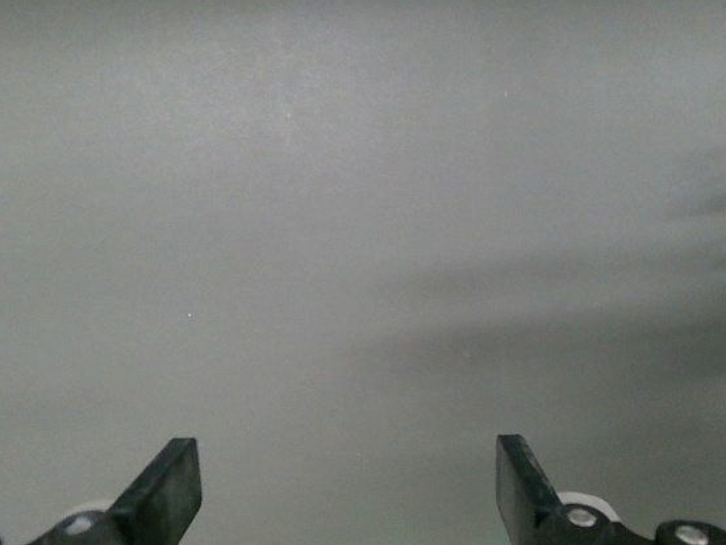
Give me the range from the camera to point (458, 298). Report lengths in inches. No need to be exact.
23 in
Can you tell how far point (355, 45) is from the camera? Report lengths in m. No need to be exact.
0.53 m
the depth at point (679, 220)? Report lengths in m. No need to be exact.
0.55 m
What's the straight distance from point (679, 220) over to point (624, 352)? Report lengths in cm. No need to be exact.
16 cm
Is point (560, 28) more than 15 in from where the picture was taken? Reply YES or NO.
YES
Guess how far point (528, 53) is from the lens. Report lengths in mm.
521 mm
